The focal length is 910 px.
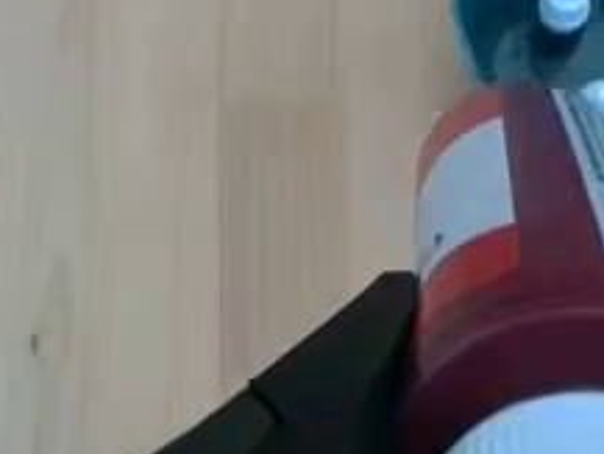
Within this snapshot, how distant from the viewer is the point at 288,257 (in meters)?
0.334

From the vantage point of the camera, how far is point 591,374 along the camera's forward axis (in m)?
0.074

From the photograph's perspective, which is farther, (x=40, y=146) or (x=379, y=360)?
(x=40, y=146)

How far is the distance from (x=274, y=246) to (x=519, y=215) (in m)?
0.246

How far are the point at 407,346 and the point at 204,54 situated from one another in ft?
0.911

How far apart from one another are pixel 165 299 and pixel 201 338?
1.9 cm

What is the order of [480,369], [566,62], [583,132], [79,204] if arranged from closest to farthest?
[480,369]
[583,132]
[566,62]
[79,204]

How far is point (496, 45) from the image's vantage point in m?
0.327

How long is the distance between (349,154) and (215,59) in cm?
6.3

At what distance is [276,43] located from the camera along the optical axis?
0.348 m

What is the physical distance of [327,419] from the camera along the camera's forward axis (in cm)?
7.2

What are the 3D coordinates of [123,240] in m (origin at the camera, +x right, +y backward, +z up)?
(-0.062, -0.345, -0.004)

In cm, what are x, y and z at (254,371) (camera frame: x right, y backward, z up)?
(-1.5, -33.0, -5.0)

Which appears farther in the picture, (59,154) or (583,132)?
(59,154)

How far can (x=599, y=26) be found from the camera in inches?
12.85

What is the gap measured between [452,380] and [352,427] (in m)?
0.011

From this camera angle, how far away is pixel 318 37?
1.134 feet

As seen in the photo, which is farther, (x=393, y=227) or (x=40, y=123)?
(x=40, y=123)

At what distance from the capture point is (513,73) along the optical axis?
0.328 metres

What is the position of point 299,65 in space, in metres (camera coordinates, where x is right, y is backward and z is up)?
(0.000, -0.345, 0.061)

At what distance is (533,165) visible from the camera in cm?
10.3

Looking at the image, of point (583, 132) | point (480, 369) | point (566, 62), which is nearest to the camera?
point (480, 369)

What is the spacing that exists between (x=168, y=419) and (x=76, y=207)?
3.28 inches
